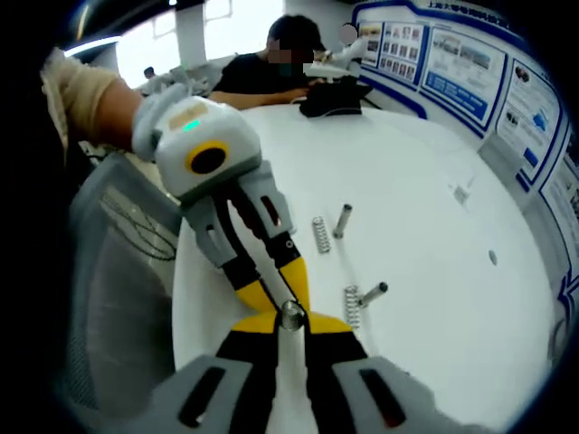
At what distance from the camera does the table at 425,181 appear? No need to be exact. ~359 mm
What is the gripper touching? Its yellow-tipped fingers are at a small, shiny metallic object, which another gripper's yellow tips also reach.
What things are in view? In view are two grippers with yellow tips, a white table, coiled springs, small metal rods, a seated person, a dark item on the table, wall posters and windows.
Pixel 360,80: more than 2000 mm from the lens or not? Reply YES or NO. YES
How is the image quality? The image is somewhat soft and blurry, with bright windows and dark, fisheye-style edges.
